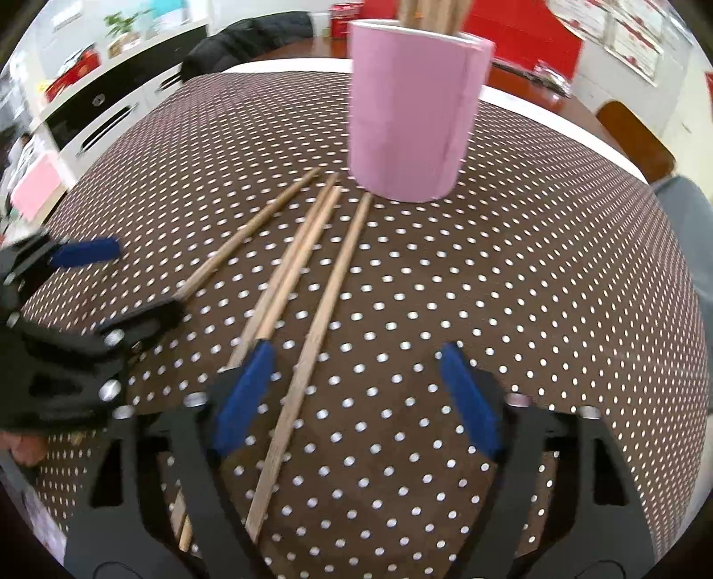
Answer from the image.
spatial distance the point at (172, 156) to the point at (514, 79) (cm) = 67
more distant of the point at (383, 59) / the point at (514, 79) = point at (514, 79)
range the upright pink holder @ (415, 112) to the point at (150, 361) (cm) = 19
